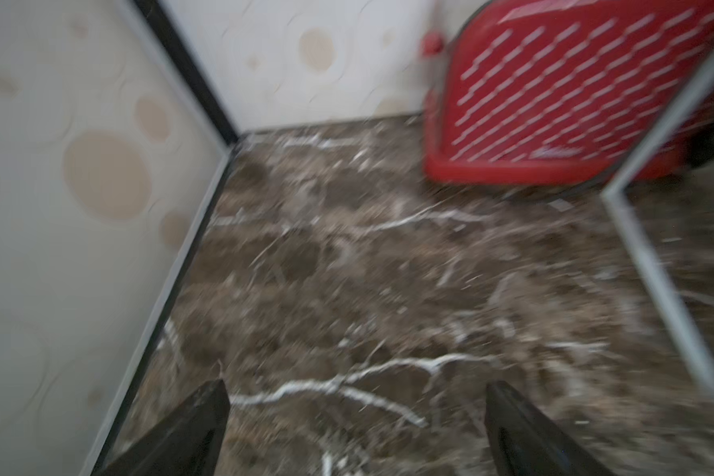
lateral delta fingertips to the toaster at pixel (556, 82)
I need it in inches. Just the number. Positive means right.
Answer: 7.2
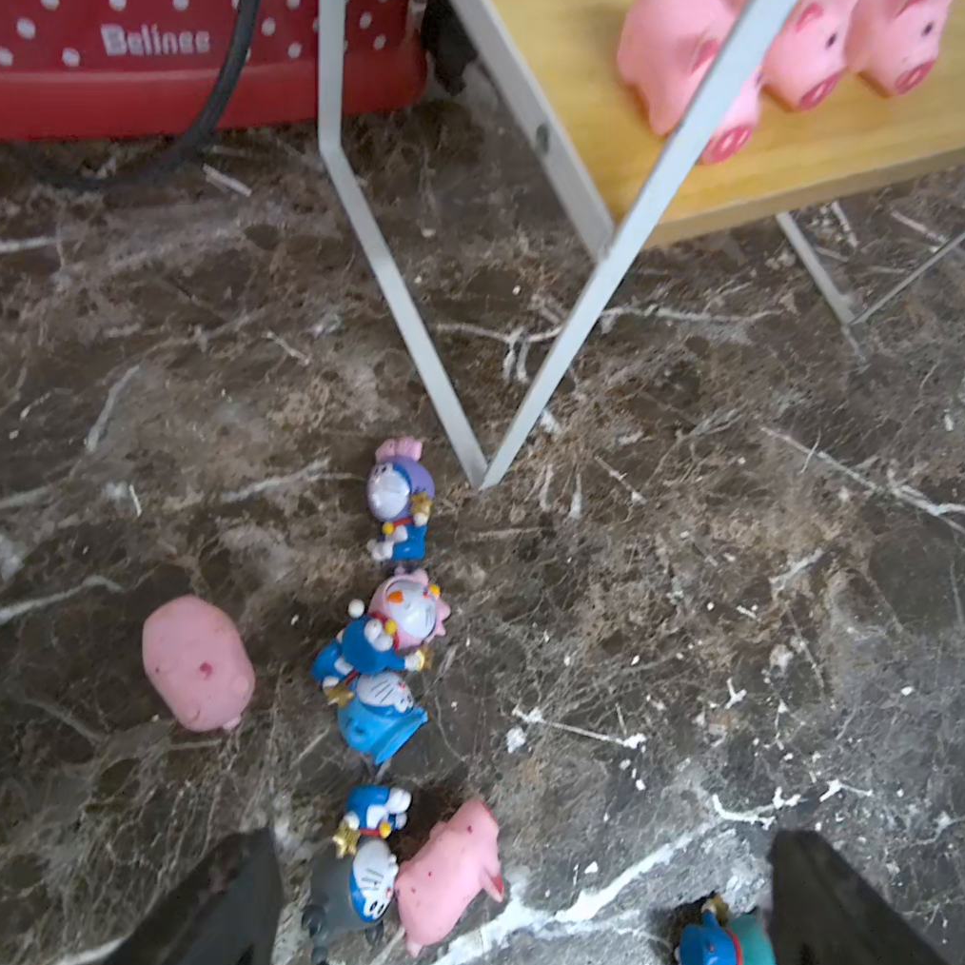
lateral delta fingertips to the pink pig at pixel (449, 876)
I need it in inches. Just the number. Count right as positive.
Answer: -1.0
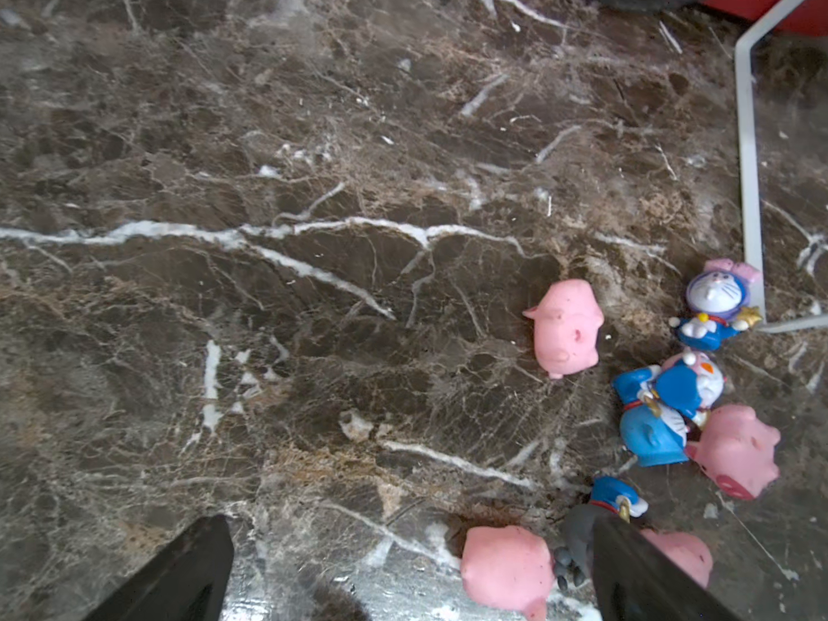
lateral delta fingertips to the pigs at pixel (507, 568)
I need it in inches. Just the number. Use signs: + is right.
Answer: 1.7
